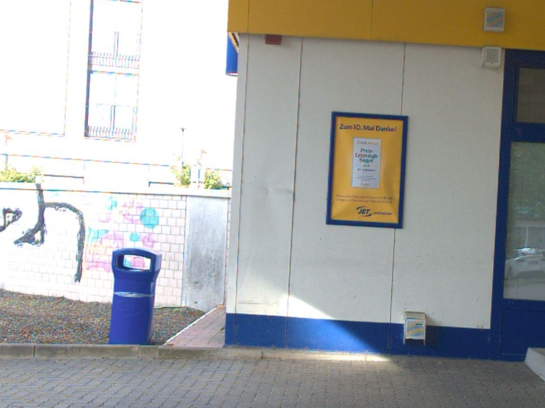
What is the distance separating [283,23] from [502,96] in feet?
7.27

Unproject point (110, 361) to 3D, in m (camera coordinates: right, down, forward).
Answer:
(-1.52, 1.42, 9.06)

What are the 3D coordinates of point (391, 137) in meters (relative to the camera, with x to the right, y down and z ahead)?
(1.15, -0.61, 9.22)

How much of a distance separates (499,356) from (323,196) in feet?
7.44

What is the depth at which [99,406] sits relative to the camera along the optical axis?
23.6 ft

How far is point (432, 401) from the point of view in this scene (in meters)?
7.38

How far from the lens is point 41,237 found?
16.4 metres

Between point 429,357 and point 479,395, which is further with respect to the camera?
point 429,357

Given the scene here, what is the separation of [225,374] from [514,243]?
3.09 m

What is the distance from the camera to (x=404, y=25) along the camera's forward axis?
360 inches

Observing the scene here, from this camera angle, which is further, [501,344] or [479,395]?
[501,344]

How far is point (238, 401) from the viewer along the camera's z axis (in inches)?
288

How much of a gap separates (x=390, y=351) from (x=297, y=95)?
8.34 ft

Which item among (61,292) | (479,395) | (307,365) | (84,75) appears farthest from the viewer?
(84,75)

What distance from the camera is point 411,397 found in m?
7.52

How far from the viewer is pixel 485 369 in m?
8.76

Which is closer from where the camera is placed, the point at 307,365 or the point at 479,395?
the point at 479,395

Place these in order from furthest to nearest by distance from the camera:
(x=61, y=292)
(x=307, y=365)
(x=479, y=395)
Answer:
1. (x=61, y=292)
2. (x=307, y=365)
3. (x=479, y=395)

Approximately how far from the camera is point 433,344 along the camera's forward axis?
9.14 m

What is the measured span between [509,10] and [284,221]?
2901 millimetres

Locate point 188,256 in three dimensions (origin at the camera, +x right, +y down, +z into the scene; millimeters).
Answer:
(-1230, 749, 14160)

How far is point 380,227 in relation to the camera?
30.2ft

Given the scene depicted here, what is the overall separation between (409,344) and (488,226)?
1338mm
